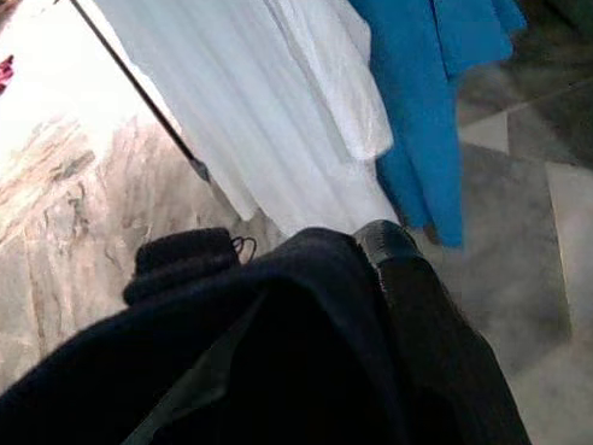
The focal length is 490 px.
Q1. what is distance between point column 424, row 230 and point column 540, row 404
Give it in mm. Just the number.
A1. 345

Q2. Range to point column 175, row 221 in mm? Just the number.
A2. 1223

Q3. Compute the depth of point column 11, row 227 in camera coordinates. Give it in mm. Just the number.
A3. 1546

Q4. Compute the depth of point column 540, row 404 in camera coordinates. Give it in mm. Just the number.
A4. 702

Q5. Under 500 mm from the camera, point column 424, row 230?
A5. no

